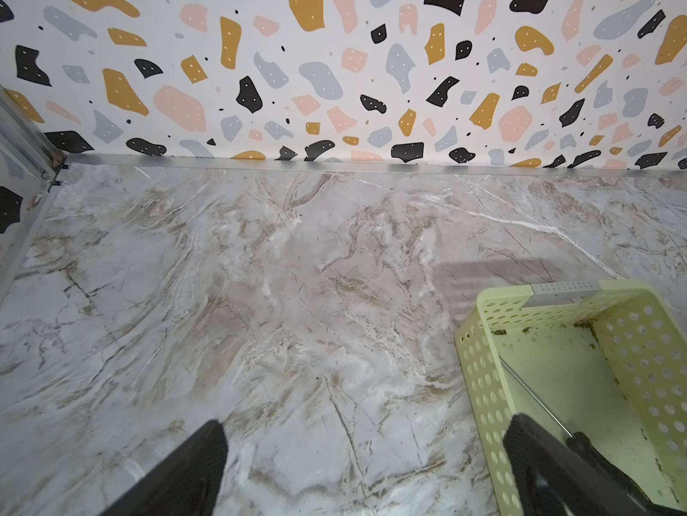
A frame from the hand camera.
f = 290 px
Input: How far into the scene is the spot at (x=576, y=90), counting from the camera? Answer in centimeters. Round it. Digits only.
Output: 42
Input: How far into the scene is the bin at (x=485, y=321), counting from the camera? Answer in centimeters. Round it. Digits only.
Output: 25
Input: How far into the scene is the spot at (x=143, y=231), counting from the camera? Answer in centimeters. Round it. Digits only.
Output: 38
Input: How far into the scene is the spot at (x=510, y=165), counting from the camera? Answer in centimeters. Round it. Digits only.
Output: 52
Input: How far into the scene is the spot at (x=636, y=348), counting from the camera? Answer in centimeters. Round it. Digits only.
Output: 29
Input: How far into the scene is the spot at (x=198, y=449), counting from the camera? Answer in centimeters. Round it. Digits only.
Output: 8
